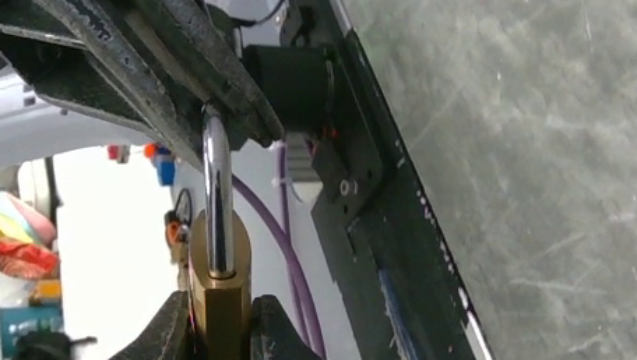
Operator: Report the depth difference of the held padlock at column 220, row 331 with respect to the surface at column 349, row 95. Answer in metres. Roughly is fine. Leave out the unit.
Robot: -0.31
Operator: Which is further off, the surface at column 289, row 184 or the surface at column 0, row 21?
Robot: surface at column 289, row 184
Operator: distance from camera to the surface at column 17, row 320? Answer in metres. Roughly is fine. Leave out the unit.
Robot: 2.54
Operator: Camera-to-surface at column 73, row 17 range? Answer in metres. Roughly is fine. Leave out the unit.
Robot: 0.11
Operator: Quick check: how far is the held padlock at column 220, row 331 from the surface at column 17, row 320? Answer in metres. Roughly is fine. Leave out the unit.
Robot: 2.83
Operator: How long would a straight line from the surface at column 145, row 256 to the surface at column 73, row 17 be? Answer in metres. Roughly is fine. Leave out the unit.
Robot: 2.43
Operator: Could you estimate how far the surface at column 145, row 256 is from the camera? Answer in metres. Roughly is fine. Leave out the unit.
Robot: 2.42
